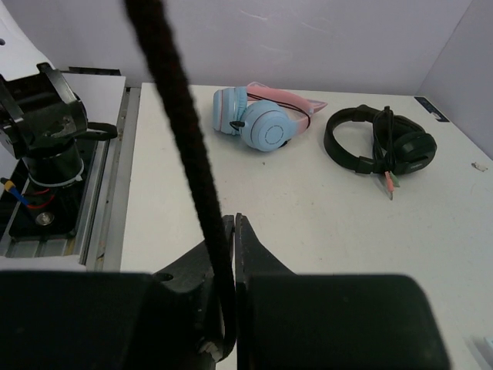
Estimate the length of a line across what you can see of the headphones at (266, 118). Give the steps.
Actual span ≈ 16.0 cm
Edge pixels: (214, 103), (304, 130)
Span in the image = sqrt((304 - 214)^2 + (130 - 103)^2) = 94 px
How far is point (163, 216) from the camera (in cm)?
40.0
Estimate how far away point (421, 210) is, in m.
0.479
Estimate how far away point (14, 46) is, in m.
0.301
